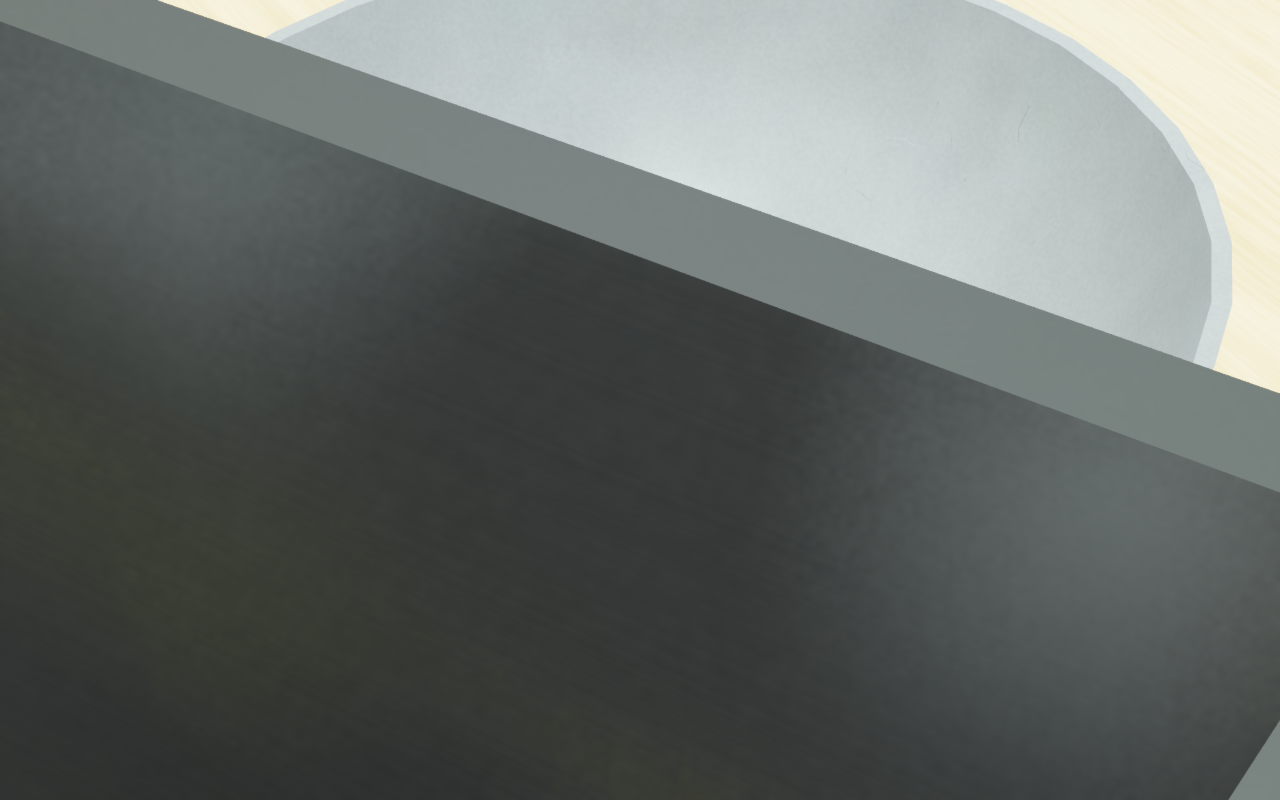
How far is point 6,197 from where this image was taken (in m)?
0.245

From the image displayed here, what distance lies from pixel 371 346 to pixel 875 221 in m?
0.247

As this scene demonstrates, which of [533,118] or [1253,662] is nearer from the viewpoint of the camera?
[1253,662]

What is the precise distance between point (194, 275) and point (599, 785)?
5.9cm

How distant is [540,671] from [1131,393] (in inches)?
2.86

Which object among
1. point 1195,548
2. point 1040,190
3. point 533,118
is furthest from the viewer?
point 533,118

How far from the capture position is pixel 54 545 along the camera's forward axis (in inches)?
10.87

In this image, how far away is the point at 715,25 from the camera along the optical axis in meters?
0.472

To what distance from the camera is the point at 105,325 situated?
0.811 ft

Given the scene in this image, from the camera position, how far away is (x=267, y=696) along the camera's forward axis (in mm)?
269

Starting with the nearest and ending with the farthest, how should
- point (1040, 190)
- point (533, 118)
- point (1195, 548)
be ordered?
point (1195, 548)
point (1040, 190)
point (533, 118)

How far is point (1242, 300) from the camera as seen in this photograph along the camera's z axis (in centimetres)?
47.0

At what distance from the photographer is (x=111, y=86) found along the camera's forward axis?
22.6cm

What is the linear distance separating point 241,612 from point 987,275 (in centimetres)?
21.4

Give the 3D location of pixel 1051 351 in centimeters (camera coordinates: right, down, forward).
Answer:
(2.9, -0.3, 18.9)

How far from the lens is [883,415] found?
0.195 meters

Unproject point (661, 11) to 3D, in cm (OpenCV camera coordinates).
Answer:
(0.4, -6.9, 47.3)

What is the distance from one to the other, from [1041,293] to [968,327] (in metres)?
0.250

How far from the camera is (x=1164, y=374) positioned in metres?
0.187

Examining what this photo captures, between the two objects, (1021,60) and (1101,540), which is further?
(1021,60)

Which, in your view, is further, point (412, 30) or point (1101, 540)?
point (412, 30)

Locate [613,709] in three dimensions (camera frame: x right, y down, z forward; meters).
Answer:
(-0.002, 0.027, 0.235)

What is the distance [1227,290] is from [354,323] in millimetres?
197
